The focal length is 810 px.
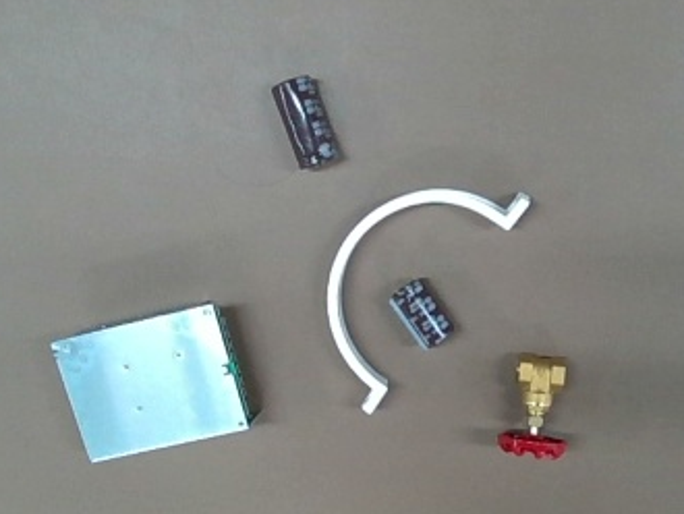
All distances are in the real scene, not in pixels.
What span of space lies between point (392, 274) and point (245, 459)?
0.193 metres

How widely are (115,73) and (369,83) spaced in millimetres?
190

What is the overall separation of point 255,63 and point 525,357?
0.978 ft

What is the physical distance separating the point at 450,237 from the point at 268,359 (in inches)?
6.74

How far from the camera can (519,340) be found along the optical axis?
23.82 inches

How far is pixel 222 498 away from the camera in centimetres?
65.3

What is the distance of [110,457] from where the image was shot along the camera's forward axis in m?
0.618

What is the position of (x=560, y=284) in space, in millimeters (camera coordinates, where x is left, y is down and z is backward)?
(-165, 21, -595)

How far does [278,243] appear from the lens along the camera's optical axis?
2.029 feet

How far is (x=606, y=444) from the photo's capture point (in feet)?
1.992

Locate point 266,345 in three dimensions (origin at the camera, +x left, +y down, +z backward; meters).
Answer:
(0.058, 0.070, -0.630)

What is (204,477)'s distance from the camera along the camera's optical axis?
65.2cm

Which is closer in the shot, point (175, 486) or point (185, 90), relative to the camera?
point (185, 90)

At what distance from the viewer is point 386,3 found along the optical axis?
584mm

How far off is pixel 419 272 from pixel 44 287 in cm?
29.5

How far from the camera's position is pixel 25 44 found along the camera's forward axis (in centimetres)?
62.1

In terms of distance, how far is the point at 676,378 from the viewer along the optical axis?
0.593 m

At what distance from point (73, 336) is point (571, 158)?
0.389 metres

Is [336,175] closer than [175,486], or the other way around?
[336,175]

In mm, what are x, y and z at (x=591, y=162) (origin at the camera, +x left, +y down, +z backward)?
(-182, -68, -580)
